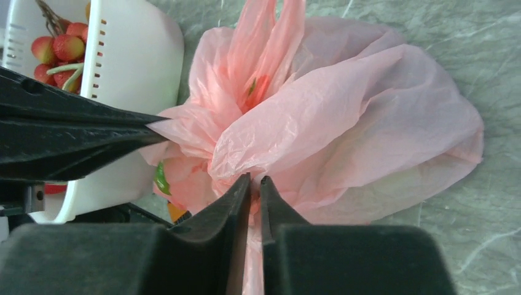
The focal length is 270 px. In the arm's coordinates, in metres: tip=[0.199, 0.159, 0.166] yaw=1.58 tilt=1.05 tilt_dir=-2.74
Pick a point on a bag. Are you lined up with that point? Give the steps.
Bag: at (324, 107)
Where the gripper would land if lowered vertically: (342, 171)
Gap right in the picture ≈ 0.037 m (measured in the arm's xy plane; from this camera angle, the point appears left of the landing spot)
Gap up in the picture ≈ 0.039 m
Picture right, in the arm's axes = (cos(yaw), sin(yaw)) = (cos(1.58), sin(1.58)) = (-0.009, 1.000)
Picture up, in the arm's axes = (-sin(yaw), cos(yaw)) = (-1.000, -0.009)
Move = gap right · picture right + gap up · picture up = 0.037 · (-0.009, 1.000) + 0.039 · (-1.000, -0.009) = (-0.039, 0.037) m
New position = tip + move = (0.199, 0.159) + (-0.039, 0.037) = (0.160, 0.196) m
Distance to move = √((-0.039)² + 0.037²) = 0.054 m
Lined up (within 0.02 m)? 0.054 ≥ 0.02, so no
